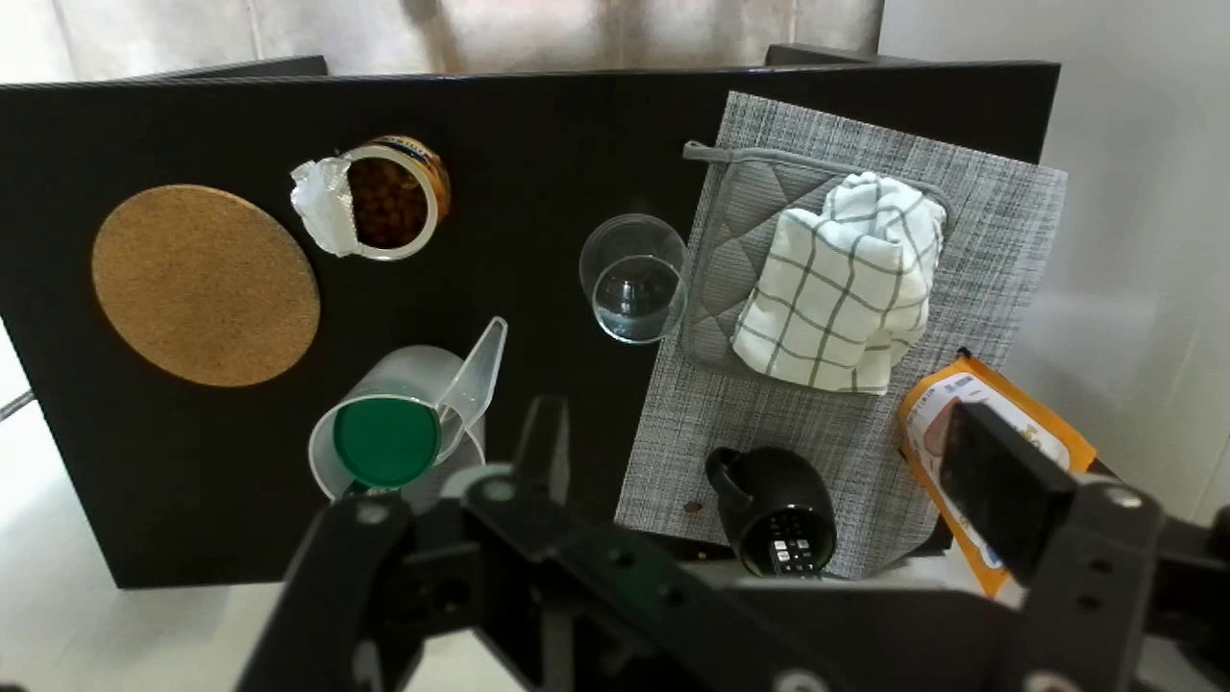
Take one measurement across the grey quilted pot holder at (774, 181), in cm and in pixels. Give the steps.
Physical size ≈ 20.5 cm
Edges: (728, 372), (776, 150)
Size in the image = √((776 − 728)² + (372 − 150)²) = 227 px
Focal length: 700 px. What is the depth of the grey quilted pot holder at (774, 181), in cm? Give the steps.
Depth = focal length × physical size / size in the image = 700 × 20.5 / 227 = 63.2 cm
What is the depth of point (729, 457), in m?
0.708
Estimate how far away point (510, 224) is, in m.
0.600
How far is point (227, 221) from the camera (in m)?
0.590
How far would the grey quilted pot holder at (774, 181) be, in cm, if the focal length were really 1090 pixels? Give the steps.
Depth = focal length × physical size / size in the image = 1090 × 20.5 / 227 = 98.4 cm
